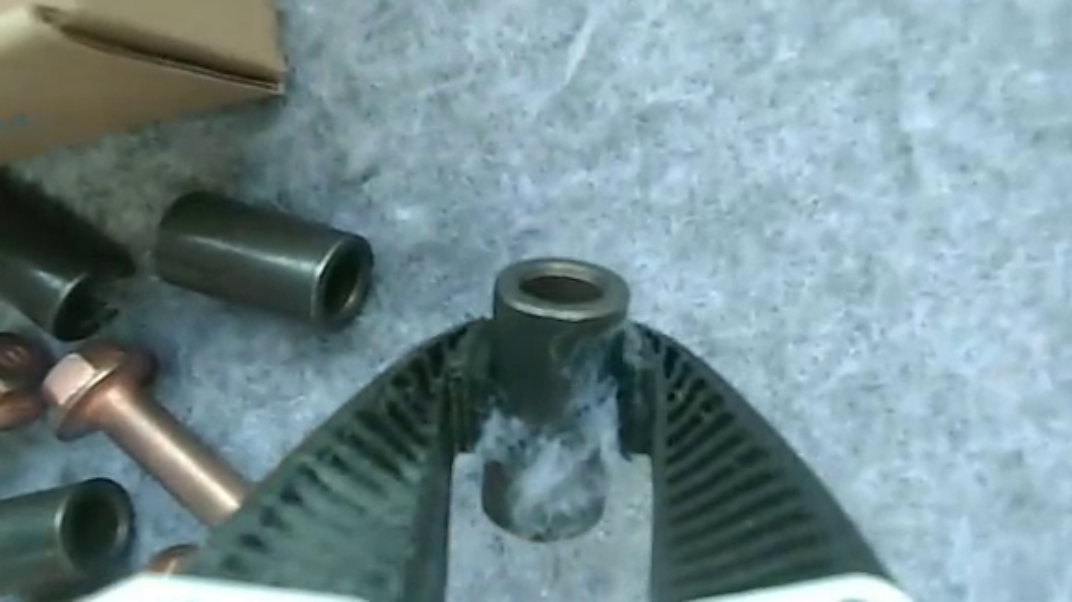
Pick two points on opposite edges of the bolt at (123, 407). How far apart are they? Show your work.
Actual span: about 3.9 cm
Edges: (54, 367), (240, 476)
Apparent span = sqrt((240 - 54)^2 + (476 - 367)^2) = 216 px
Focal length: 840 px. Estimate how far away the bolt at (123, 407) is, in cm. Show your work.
Distance = focal length * actual span / apparent span = 840 * 3.9 / 216 = 15.2 cm
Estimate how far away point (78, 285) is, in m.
0.155
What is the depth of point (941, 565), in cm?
13.3
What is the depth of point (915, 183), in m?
0.135
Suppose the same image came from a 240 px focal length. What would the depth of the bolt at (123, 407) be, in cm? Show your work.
Distance = focal length * actual span / apparent span = 240 * 3.9 / 216 = 4.3 cm
